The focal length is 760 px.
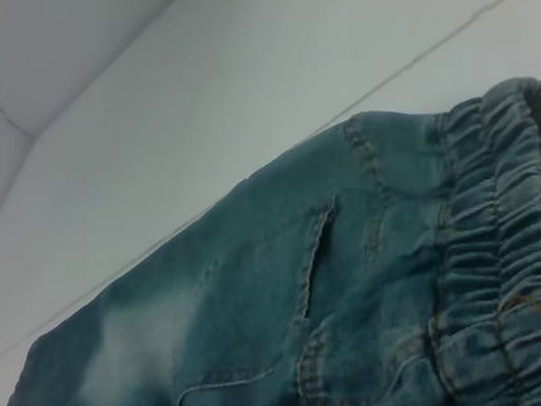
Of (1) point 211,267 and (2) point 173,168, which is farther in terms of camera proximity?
(2) point 173,168

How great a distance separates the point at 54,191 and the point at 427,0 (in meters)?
0.646

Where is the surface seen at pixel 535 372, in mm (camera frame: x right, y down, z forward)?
(85, 54, 244)

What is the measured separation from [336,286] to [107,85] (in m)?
0.861

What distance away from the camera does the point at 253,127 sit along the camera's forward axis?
60.1 centimetres

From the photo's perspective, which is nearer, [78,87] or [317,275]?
[317,275]

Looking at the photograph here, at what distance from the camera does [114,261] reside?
2.157 feet

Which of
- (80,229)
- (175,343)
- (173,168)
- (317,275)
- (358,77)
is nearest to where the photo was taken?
(317,275)

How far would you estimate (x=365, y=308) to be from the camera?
1.041ft

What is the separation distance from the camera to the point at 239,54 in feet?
2.430

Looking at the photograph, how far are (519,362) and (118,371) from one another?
306 millimetres

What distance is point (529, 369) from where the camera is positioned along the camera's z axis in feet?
0.805

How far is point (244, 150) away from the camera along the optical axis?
1.915ft

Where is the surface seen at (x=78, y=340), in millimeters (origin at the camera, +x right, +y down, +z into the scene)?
(-148, 106, 579)

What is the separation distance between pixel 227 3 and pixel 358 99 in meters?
0.454

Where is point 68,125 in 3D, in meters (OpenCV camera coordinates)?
(-0.316, -0.120, 1.190)

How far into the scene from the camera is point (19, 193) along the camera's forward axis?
117.0 centimetres

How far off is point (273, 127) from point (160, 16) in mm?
608

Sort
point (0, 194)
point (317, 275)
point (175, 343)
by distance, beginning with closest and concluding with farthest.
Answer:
point (317, 275) < point (175, 343) < point (0, 194)

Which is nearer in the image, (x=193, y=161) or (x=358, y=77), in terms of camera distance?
(x=358, y=77)

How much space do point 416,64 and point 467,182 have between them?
159mm

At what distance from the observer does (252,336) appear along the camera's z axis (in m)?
0.388

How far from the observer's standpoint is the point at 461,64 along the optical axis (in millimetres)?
423
